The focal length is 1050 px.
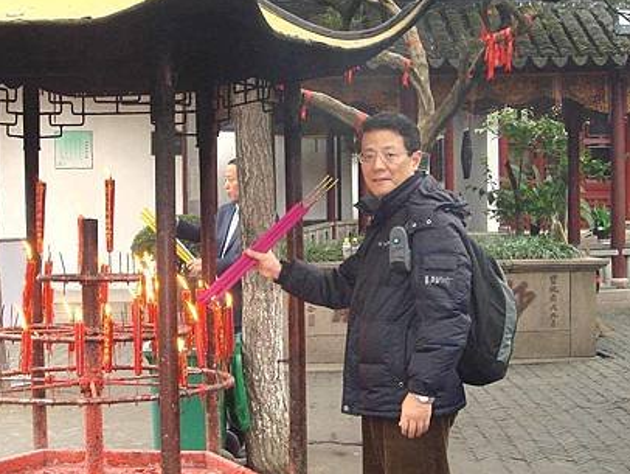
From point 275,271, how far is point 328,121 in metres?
12.5

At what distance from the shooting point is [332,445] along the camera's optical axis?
7.43 metres

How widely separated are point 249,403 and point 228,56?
2.64 metres

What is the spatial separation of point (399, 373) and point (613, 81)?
1175 centimetres

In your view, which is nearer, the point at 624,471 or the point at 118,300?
the point at 624,471

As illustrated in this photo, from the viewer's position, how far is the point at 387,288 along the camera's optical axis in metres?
3.89

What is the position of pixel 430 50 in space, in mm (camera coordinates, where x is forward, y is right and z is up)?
(13840, 1506, 2432)

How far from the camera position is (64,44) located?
13.0 feet

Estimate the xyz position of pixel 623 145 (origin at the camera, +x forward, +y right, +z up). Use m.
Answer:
(14.99, 4.31, 1.28)

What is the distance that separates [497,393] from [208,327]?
4482mm

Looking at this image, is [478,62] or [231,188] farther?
[478,62]

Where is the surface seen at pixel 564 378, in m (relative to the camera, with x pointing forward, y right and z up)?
(10.02, 2.34, -1.33)

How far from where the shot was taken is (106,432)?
26.2 feet

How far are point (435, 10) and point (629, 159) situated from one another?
8.57 meters

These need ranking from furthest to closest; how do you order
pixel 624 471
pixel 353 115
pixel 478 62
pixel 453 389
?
1. pixel 478 62
2. pixel 353 115
3. pixel 624 471
4. pixel 453 389

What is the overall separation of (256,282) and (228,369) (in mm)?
926

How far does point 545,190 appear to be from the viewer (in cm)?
1451

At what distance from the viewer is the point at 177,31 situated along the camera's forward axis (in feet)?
12.9

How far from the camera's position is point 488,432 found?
7.82 meters

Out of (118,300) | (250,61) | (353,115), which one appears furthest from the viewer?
(118,300)

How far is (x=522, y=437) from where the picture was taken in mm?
7656

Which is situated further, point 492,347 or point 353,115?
point 353,115

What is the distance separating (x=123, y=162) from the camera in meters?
13.9
